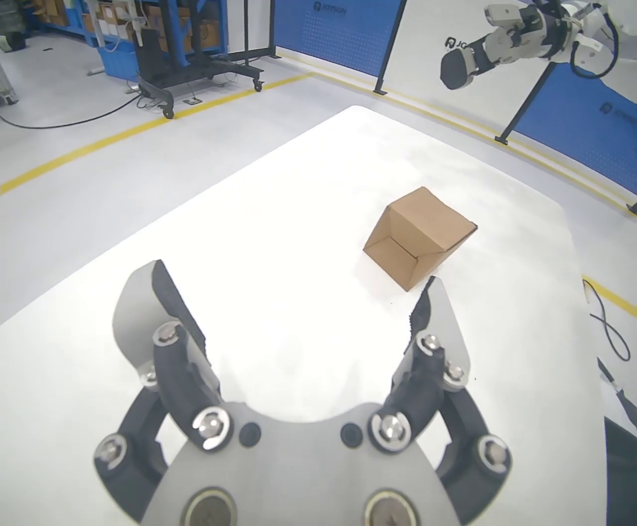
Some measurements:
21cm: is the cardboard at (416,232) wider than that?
nope
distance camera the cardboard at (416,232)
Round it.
about 0.26m
